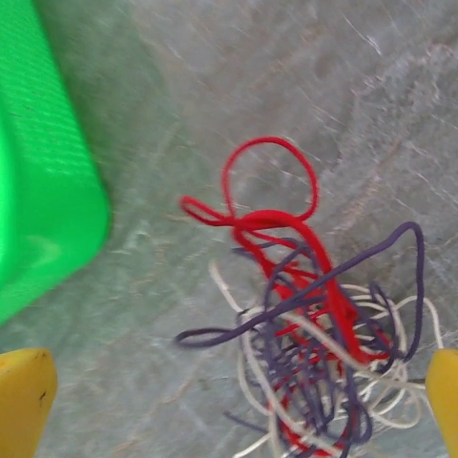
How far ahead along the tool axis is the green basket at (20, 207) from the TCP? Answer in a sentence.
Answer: Along where the gripper points, the separation between its tips and the green basket at (20, 207) is 8 centimetres.
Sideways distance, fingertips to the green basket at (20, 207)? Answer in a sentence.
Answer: In the left-right direction, the green basket at (20, 207) is displaced from the claw by 9 centimetres left.
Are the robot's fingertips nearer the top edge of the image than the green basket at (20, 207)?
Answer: No.
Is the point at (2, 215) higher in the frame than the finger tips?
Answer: Yes.
